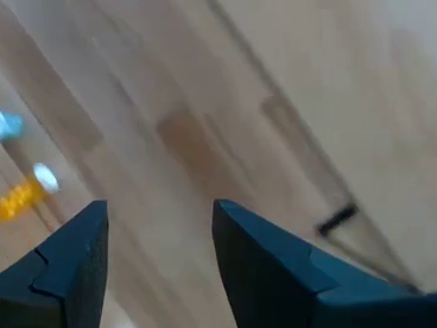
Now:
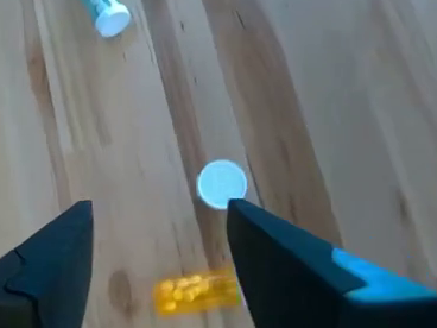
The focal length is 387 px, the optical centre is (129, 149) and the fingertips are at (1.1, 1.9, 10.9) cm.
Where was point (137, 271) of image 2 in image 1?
out of view
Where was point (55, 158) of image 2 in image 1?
out of view
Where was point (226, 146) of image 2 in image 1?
[8, 99]
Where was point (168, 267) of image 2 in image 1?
out of view
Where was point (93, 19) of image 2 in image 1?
out of view
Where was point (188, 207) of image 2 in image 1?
out of view
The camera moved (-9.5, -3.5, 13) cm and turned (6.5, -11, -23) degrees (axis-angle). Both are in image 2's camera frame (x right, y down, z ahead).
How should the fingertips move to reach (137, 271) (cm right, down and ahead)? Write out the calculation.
Same point in image 1: out of view, so can't triangulate
Depth ≈ 27.3 cm
Right of the camera = (x - centre x) · depth / focal length = (137 - 129) · 27.3 / 387 = 0.6 cm
Down from the camera = (y - centre y) · depth / focal length = (271 - 149) · 27.3 / 387 = 8.6 cm
From the fingertips = (right, down, depth) - fingertips = (0.6, 8.6, 27.3) - (1.1, 1.9, 10.9) = (-0.5, 6.7, 16.4) cm
Between the fingers? no
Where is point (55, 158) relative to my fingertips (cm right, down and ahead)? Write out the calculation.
Same point in image 1: out of view, so can't triangulate
Depth ≈ 29.8 cm
Right of the camera = (x - centre x) · depth / focal length = (55 - 129) · 29.8 / 387 = -5.7 cm
Down from the camera = (y - centre y) · depth / focal length = (158 - 149) · 29.8 / 387 = 0.7 cm
From the fingertips = (right, down, depth) - fingertips = (-5.7, 0.7, 29.8) - (1.1, 1.9, 10.9) = (-6.8, -1.2, 18.9) cm
Between the fingers? no
